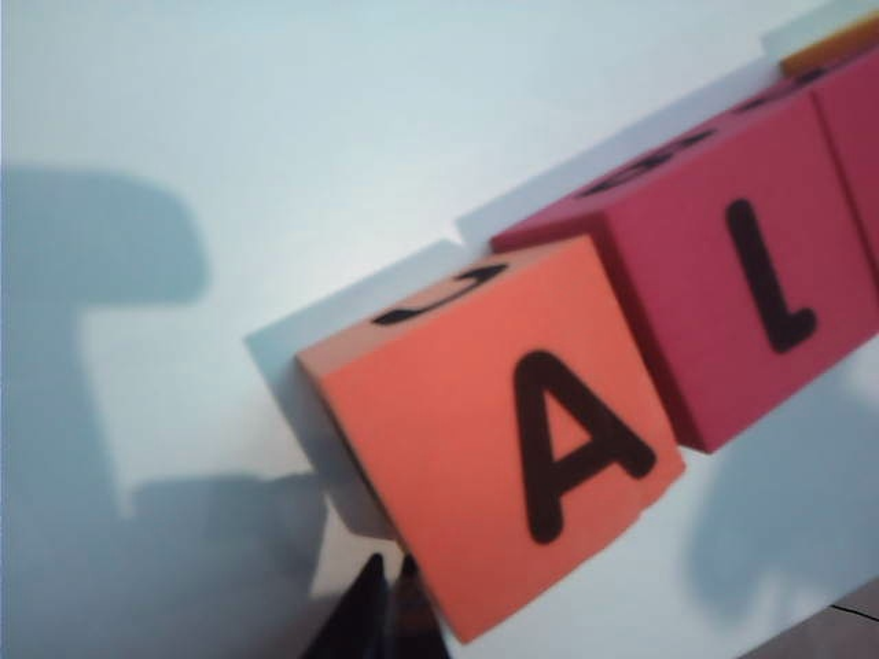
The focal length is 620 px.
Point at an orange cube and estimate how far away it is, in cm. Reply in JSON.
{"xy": [492, 401], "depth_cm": 10.1}
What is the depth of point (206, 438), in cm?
13.7
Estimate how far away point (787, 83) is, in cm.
16.0
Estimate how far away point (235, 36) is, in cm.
13.6
